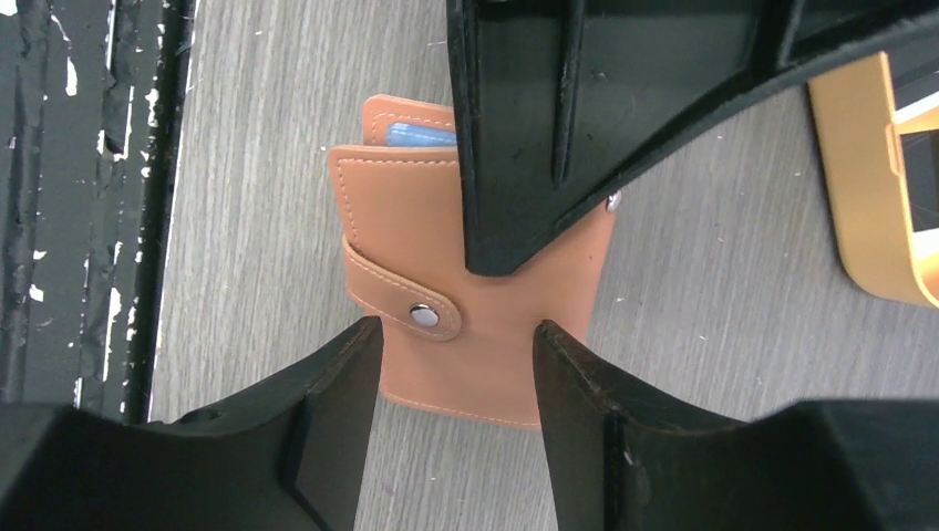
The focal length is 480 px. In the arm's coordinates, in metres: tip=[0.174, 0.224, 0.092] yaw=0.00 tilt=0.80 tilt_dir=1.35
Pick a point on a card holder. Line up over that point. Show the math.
Card holder: at (461, 318)
Where the gripper would land: (452, 328)
Offset right in the image: about 0.002 m
Offset up in the image: about 0.004 m
Image right, in the arm's axes = (cos(yaw), sin(yaw)) = (cos(0.00), sin(0.00)) = (1.000, 0.000)
Image up, in the arm's axes = (-sin(yaw), cos(yaw)) = (0.000, 1.000)
Move = offset right * image right + offset up * image up = 0.002 * (1.000, 0.000) + 0.004 * (0.000, 1.000) = (0.002, 0.004) m
Goal = tip + move = (0.174, 0.224) + (0.002, 0.004) = (0.176, 0.228) m
Length of the move = sqrt(0.002^2 + 0.004^2) = 0.004 m
Lined up before moving (within 0.02 m)? 0.004 < 0.02, so yes
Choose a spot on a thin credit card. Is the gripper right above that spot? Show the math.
Thin credit card: at (409, 135)
Where the gripper would land: (452, 328)
Offset right in the image: about -0.015 m
Offset up in the image: about 0.056 m
Image right, in the arm's axes = (cos(yaw), sin(yaw)) = (cos(0.00), sin(0.00)) = (1.000, 0.000)
Image up, in the arm's axes = (-sin(yaw), cos(yaw)) = (0.000, 1.000)
Move = offset right * image right + offset up * image up = -0.015 * (1.000, 0.000) + 0.056 * (0.000, 1.000) = (-0.015, 0.056) m
Goal = tip + move = (0.174, 0.224) + (-0.015, 0.056) = (0.159, 0.280) m
Length of the move = sqrt((-0.015)^2 + 0.056^2) = 0.058 m
Lined up (within 0.02 m)? 0.058 >= 0.02, so no
